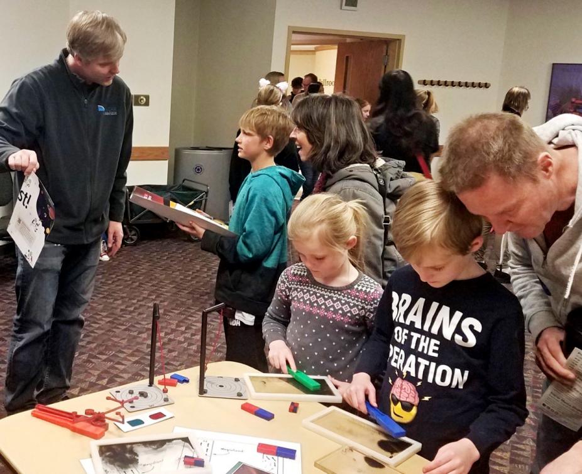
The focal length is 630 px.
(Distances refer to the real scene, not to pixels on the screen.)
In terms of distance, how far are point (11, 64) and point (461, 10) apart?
4744 mm

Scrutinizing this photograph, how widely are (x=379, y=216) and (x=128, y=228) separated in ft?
12.6

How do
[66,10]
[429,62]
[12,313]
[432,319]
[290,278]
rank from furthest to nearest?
[429,62] > [66,10] > [12,313] > [290,278] > [432,319]

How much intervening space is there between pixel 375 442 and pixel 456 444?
0.16m

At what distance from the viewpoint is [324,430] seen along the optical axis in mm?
1347

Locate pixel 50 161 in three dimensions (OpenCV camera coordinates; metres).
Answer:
(-0.84, -0.27, 2.18)

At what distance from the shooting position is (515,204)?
1195 mm

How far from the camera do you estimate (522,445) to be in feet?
8.66

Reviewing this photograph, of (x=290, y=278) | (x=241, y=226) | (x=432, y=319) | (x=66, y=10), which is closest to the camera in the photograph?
(x=432, y=319)

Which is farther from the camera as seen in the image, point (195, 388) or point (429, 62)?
point (429, 62)

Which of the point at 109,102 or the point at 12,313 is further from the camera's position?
the point at 12,313

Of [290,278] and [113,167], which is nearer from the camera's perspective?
[290,278]

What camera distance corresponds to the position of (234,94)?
21.6ft

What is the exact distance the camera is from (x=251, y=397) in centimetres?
150

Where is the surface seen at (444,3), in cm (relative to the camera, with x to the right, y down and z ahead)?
(168, -255, 682)

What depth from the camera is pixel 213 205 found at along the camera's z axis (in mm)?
6402

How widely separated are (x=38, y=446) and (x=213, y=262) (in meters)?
3.98

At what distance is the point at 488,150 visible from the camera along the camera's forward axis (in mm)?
1155

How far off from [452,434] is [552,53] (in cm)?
637

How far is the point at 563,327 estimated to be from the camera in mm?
1437

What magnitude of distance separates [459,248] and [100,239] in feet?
5.10

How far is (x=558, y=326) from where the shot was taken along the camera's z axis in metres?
1.45

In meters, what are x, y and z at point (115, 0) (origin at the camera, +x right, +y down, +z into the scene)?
(-1.40, -1.89, 5.00)
